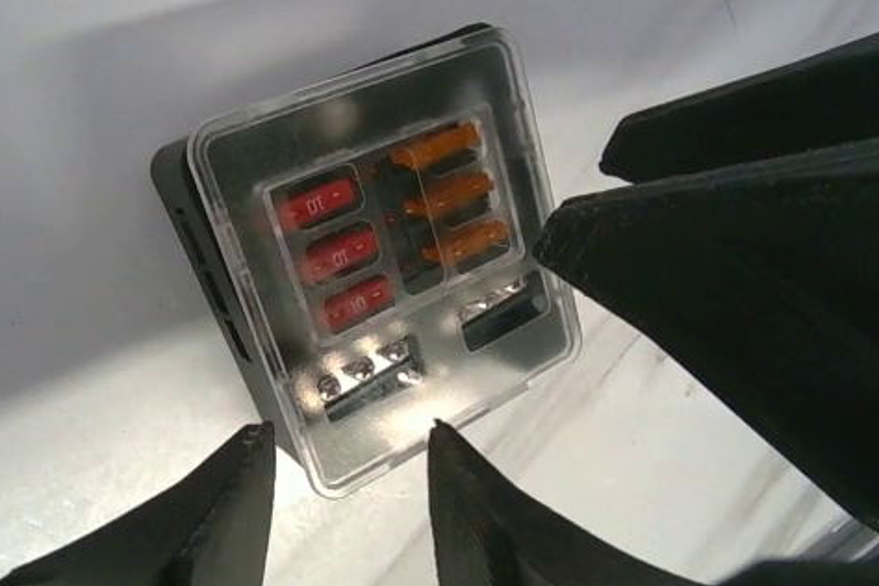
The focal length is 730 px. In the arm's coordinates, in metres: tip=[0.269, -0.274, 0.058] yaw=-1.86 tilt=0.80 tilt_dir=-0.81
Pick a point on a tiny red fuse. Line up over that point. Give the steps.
Tiny red fuse: at (310, 206)
Where the gripper would land: (287, 409)
Offset right in the picture: about 0.006 m
Offset up in the picture: about 0.046 m
Picture right, in the arm's axes = (cos(yaw), sin(yaw)) = (cos(-1.86), sin(-1.86)) = (-0.285, -0.958)
Picture up, in the arm's axes = (-sin(yaw), cos(yaw)) = (0.958, -0.285)
Move = offset right * picture right + offset up * picture up = 0.006 * (-0.285, -0.958) + 0.046 * (0.958, -0.285) = (0.042, -0.019) m
Goal = tip + move = (0.269, -0.274) + (0.042, -0.019) = (0.311, -0.293) m
Length of the move = sqrt(0.042^2 + (-0.019)^2) = 0.046 m
Lined up to begin with (within 0.02 m)? 0.046 >= 0.02, so no
